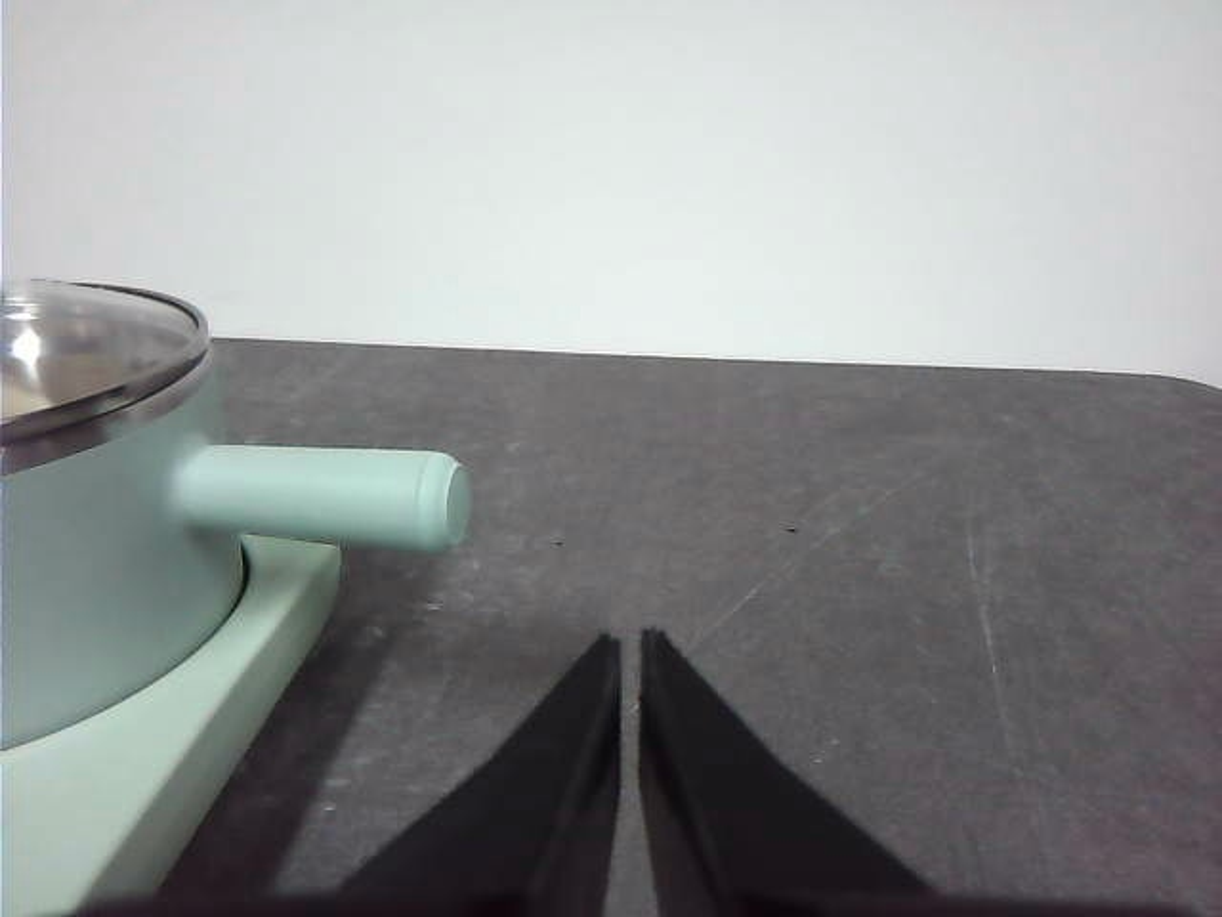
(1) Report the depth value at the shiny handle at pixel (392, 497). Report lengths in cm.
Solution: 24.9 cm from the camera.
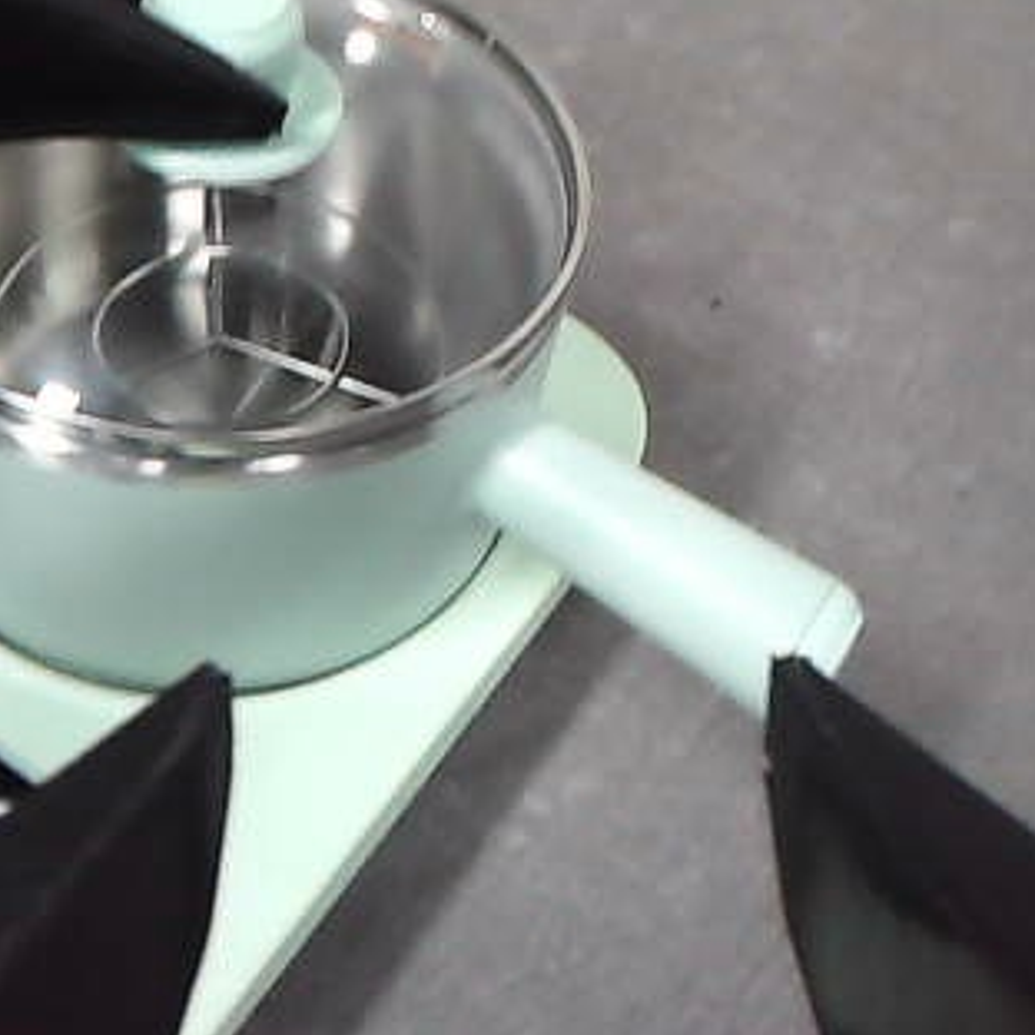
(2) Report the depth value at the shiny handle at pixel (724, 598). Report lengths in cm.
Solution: 29.2 cm from the camera.
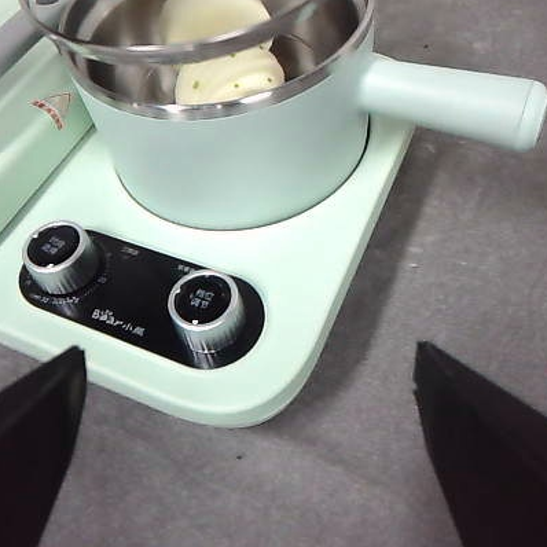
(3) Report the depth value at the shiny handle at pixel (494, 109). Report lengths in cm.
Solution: 26.9 cm from the camera.
